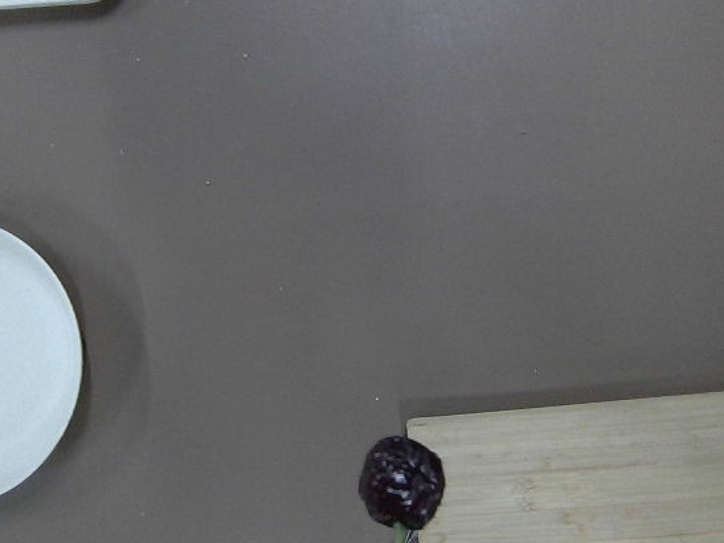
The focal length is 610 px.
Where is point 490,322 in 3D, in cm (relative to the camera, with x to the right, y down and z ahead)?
(8.8, 3.5, 42.5)

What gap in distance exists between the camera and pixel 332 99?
43.2 cm

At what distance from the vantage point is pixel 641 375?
16.49 inches

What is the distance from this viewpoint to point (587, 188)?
424 millimetres

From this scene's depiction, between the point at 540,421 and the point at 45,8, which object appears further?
the point at 45,8

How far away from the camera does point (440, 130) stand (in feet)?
1.41

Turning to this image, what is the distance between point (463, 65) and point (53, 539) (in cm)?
44.5

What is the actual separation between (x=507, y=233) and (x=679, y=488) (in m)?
0.20

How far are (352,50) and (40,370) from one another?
0.32 meters

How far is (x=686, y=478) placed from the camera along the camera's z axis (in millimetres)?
400

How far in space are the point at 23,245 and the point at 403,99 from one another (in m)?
0.28

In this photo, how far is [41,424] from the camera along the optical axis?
427mm

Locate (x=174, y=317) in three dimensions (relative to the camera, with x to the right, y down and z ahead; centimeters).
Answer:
(-13.4, 3.3, 43.4)

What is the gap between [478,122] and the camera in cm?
42.8

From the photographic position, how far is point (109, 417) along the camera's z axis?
1.421 feet

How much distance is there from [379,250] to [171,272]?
5.88 inches

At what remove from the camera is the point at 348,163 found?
1.414 feet

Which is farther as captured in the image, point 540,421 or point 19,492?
point 19,492

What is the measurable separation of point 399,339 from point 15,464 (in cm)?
28.3

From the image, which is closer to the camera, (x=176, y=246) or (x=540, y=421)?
(x=540, y=421)

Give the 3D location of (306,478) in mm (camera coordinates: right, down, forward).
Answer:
(-39, 145, 428)
